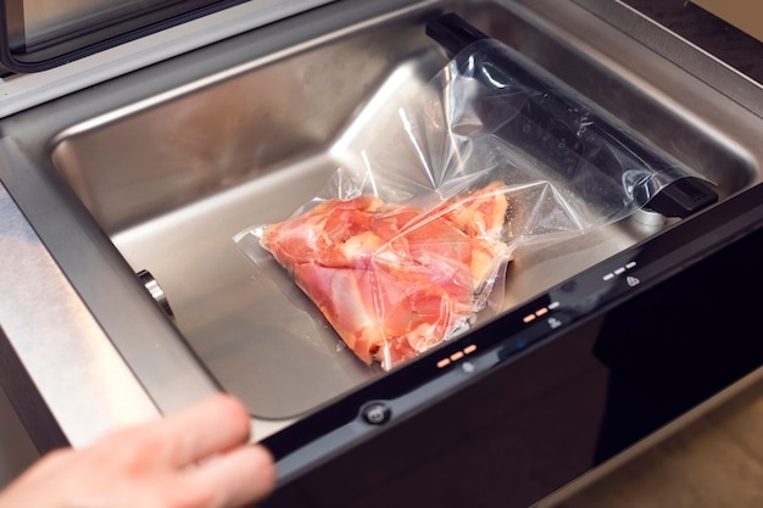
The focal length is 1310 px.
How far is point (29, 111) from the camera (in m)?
0.87
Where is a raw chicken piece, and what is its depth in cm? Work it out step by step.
Location: (393, 268)
Edge pixels: (293, 275), (505, 251)
Span in the image = √((505 − 293)² + (275 − 251)²) = 213 px
Actual span ≈ 14.1 cm
Depth = focal length × actual span / span in the image = 1310 × 14.1 / 213 = 86.7 cm
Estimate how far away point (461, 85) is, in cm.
96.4
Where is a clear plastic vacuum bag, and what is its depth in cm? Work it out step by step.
Location: (455, 205)
Edge pixels: (301, 289), (608, 124)
Span in the image = √((608 − 301)² + (289 − 124)²) = 349 px
Actual span ≈ 23.8 cm
Depth = focal length × actual span / span in the image = 1310 × 23.8 / 349 = 89.3 cm
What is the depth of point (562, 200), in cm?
89.8
